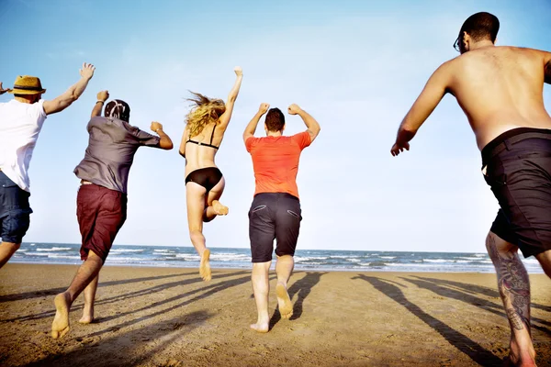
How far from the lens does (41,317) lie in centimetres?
456

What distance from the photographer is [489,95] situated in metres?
2.34

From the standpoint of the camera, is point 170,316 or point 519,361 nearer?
point 519,361

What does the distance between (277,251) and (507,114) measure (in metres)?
2.76

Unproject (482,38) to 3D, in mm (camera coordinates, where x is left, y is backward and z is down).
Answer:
(-1570, -2611, -1097)

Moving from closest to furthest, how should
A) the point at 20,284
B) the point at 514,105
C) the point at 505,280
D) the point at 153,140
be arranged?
the point at 514,105, the point at 505,280, the point at 153,140, the point at 20,284

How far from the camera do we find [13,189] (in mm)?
3701

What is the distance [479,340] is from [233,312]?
3.14 metres

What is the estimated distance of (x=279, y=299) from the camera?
386 cm

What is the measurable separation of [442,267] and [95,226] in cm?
2763

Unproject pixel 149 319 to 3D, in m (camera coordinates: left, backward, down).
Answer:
(1.66, -4.52, 1.79)

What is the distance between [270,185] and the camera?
4.14 metres

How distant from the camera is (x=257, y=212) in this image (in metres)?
4.04

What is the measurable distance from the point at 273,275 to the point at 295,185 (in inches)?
334

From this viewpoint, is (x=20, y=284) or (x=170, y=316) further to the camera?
(x=20, y=284)

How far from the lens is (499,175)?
7.31 feet

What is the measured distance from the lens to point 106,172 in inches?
148

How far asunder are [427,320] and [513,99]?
3393mm

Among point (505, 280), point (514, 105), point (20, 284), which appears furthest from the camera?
point (20, 284)

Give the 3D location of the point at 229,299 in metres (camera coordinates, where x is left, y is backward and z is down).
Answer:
(0.84, -6.21, 2.10)

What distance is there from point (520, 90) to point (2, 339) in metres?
5.09

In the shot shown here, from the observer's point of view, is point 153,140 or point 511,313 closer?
point 511,313

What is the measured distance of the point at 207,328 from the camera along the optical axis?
13.4 feet
